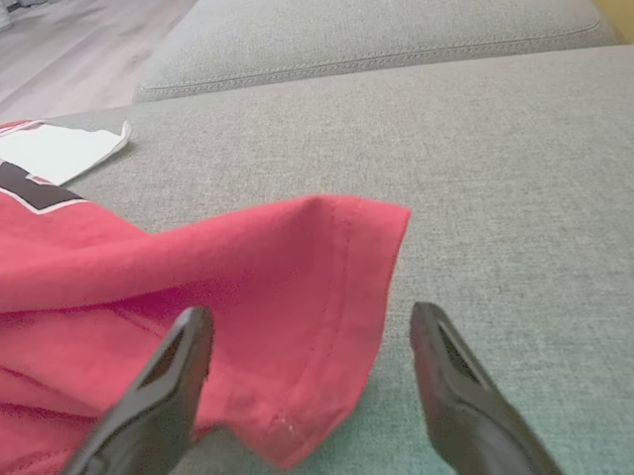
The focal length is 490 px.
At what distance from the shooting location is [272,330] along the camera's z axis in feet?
0.423

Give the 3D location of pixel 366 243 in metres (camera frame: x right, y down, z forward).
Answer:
(0.012, 0.002, 0.121)

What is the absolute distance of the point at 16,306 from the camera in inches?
5.44

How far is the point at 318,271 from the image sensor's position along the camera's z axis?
0.125m

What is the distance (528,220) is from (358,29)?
1.375 feet

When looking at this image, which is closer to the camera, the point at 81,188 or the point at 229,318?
the point at 229,318

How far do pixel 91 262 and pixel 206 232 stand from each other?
0.119 ft

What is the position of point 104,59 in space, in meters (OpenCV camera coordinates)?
(-0.845, -0.705, 1.985)

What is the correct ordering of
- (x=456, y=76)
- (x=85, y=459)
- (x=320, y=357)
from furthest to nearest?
1. (x=456, y=76)
2. (x=320, y=357)
3. (x=85, y=459)

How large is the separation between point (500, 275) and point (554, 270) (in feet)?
0.058

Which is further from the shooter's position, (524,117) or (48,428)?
(524,117)

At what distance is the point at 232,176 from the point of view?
240 millimetres

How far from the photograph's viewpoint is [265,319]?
13.0 cm

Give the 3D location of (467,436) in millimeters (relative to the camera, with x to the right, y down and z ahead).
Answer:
(23, 31, 74)

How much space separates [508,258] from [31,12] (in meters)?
3.888

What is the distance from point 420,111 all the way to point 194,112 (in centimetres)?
14.5

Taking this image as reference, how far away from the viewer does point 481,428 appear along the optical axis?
0.073 metres

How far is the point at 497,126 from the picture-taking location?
251 mm

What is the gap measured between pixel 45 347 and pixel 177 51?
0.525 metres

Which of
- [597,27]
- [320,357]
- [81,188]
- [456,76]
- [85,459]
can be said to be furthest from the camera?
[597,27]

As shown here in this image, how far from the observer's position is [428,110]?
276 mm

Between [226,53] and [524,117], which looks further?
[226,53]

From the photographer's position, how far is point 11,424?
5.07 inches
